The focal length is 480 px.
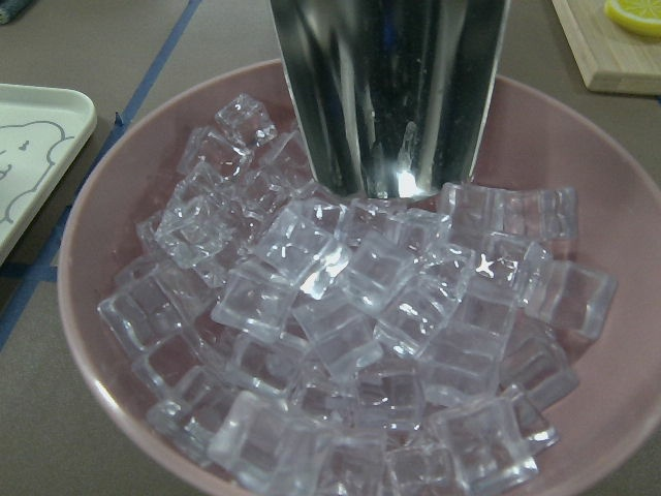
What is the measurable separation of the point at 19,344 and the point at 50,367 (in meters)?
0.023

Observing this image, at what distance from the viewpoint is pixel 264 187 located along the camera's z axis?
0.208m

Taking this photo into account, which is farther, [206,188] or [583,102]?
[583,102]

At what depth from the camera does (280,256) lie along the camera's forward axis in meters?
0.189

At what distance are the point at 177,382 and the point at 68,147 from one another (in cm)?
22.1

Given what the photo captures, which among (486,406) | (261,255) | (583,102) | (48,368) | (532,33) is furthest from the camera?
(532,33)

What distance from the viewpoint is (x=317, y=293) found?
0.180 meters

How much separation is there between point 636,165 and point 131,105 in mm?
323

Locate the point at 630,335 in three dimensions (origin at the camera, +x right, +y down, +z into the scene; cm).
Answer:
(10.5, 3.0, 16.9)

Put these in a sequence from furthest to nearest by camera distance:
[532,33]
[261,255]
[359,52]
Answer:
1. [532,33]
2. [261,255]
3. [359,52]

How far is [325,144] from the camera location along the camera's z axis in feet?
0.526

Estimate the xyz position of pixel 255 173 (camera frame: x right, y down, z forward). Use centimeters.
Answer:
(-3.3, -3.4, 20.8)

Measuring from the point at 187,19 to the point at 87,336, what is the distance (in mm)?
382

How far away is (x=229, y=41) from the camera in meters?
0.410

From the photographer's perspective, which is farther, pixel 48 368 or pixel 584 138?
pixel 48 368

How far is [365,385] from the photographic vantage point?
17.1 centimetres

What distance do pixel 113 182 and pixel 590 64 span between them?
0.362 metres

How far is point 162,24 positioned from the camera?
1.401 ft

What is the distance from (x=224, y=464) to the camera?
0.124 m

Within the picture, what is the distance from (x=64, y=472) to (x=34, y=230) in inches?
5.71

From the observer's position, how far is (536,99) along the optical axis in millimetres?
209

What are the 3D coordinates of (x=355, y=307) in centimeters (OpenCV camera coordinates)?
(0.9, 2.1, 17.9)

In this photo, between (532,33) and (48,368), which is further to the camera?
(532,33)
